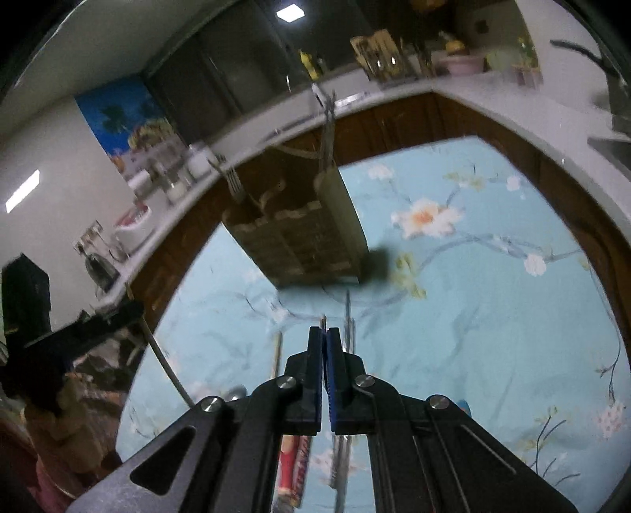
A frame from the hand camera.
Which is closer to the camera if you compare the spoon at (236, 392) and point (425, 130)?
The closer one is the spoon at (236, 392).
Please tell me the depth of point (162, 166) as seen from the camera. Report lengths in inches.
Around 63.4 in.
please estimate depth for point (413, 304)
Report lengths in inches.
It's about 9.7 in away.
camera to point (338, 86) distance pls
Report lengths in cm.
Roughly 139.7 cm from the viewpoint.
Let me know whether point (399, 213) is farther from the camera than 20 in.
no
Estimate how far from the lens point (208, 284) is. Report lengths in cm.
Somewhere near 48.7 cm.
